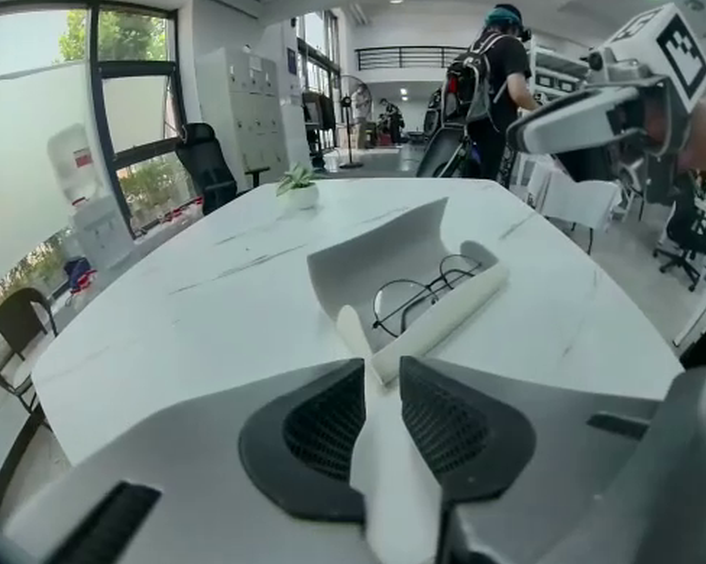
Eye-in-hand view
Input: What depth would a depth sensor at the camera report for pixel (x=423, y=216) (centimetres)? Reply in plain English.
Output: Roughly 21.3 cm from the viewpoint.
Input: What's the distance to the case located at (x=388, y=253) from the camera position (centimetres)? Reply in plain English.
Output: Depth: 21.0 cm.
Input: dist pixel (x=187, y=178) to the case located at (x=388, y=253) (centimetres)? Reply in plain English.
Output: Best guess: 290.4 cm.
